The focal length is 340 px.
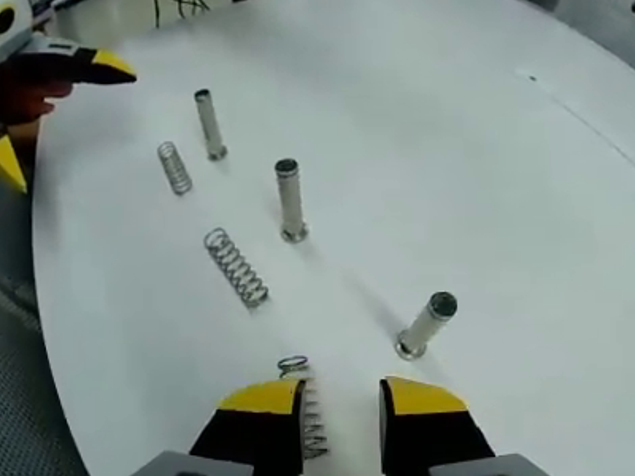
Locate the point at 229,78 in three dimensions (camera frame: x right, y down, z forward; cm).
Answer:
(-9.7, -17.3, 32.9)

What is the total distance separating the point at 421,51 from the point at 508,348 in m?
0.37

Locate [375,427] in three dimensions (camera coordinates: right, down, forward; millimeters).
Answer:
(27, 92, 143)

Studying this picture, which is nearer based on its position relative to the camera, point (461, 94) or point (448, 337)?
point (448, 337)

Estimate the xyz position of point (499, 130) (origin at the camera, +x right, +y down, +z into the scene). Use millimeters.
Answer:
(172, -102, 276)

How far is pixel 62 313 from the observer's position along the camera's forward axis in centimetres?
17.6

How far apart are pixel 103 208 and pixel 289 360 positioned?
18.7 centimetres

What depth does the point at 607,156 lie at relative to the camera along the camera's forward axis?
0.873 feet

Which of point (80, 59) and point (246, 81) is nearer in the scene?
point (80, 59)

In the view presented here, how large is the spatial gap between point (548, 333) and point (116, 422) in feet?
0.83

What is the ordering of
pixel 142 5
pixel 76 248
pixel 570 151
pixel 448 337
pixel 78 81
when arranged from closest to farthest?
pixel 448 337 → pixel 76 248 → pixel 78 81 → pixel 570 151 → pixel 142 5

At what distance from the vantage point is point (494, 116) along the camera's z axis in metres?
0.29

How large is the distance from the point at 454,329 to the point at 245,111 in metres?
0.25

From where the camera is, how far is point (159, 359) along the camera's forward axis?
16.2cm

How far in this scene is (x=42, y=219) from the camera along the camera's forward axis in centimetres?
22.3

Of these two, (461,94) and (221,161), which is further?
(461,94)

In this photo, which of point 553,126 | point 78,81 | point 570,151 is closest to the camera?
point 78,81

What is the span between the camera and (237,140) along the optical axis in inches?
10.38

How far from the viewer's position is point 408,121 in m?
0.28

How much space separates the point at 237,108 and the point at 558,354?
321 mm

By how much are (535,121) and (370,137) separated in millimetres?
197

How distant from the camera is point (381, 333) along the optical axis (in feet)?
0.56

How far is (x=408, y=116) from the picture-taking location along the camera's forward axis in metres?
0.28
